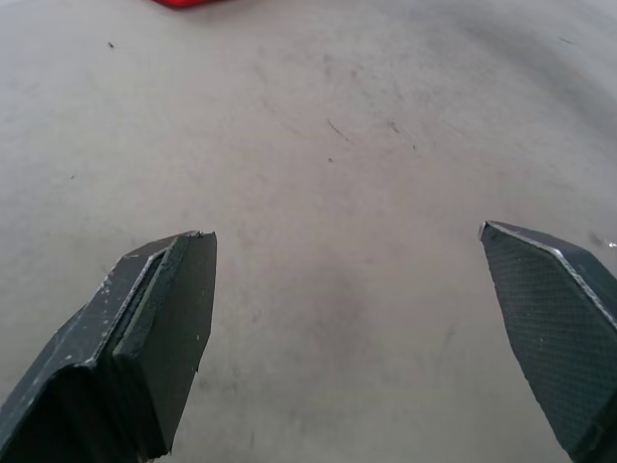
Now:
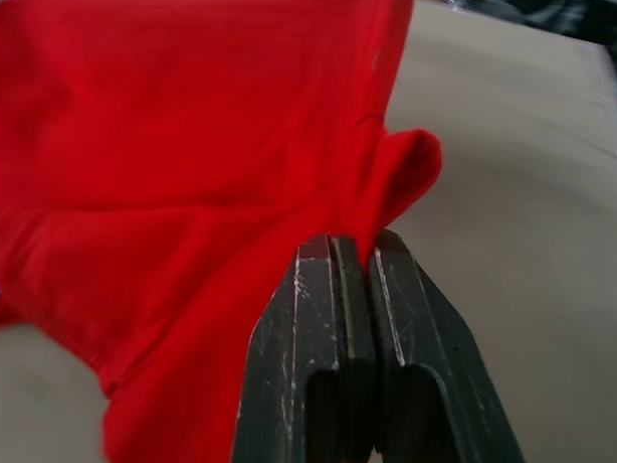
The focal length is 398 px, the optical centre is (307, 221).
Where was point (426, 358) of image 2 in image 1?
on the gripper
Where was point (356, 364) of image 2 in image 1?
on the gripper
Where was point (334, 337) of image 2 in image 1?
on the gripper
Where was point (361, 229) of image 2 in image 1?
moved
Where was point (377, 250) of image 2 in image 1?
on the gripper
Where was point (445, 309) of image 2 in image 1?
on the gripper
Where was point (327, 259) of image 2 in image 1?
on the gripper
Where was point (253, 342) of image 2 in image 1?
on the gripper
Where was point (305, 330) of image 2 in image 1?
on the gripper
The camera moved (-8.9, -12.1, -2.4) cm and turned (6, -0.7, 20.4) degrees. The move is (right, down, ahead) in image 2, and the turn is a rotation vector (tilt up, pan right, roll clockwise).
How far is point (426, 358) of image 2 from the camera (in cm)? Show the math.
Match in image 1: it moves with the camera, so can't triangulate
Depth ≈ 5.5 cm
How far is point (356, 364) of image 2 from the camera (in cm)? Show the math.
Match in image 1: it moves with the camera, so can't triangulate
Depth ≈ 5.7 cm
